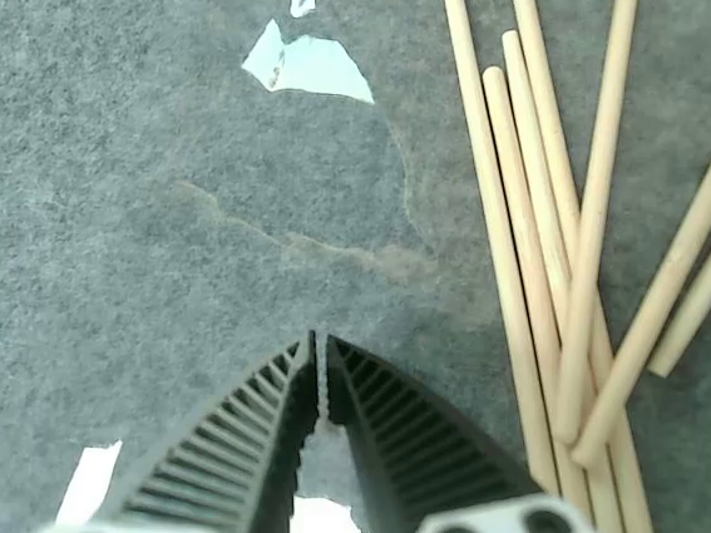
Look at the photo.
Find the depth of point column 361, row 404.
It's 10.5 cm away.

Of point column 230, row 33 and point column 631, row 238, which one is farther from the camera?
Point column 230, row 33 lies farther out.

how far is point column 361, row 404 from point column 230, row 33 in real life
It comes to 13.6 cm.

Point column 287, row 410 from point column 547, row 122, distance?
It comes to 10.3 cm.

